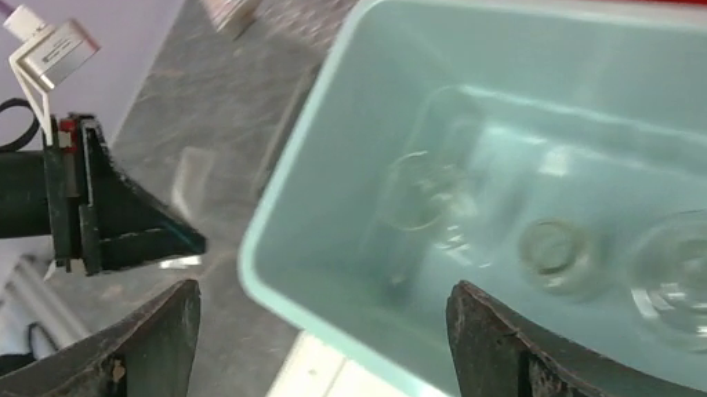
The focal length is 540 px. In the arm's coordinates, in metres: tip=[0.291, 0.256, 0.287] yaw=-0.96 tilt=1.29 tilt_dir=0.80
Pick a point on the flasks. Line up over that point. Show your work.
Flasks: pixel (691, 281)
Where the gripper would land: (544, 368)
Error right in the image ≈ 0.091 m
Error up in the image ≈ 0.033 m
Image right, in the arm's axes = (cos(yaw), sin(yaw)) = (cos(-0.96), sin(-0.96)) = (0.574, -0.819)
Image up, in the arm's axes = (-sin(yaw), cos(yaw)) = (0.819, 0.574)
Move = error right · image right + error up · image up = 0.091 · (0.574, -0.819) + 0.033 · (0.819, 0.574) = (0.079, -0.056) m
Target = tip + move = (0.291, 0.256) + (0.079, -0.056) = (0.370, 0.200) m
Distance to move = √(0.079² + (-0.056)²) = 0.097 m
Lined up before moving (within 0.02 m)? 0.097 ≥ 0.02, so no
